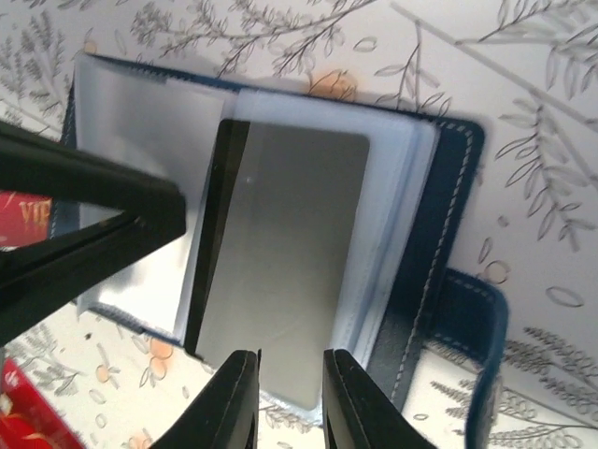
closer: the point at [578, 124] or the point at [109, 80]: point at [578, 124]
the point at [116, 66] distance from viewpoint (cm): 16.8
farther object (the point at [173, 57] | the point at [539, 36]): point at [173, 57]
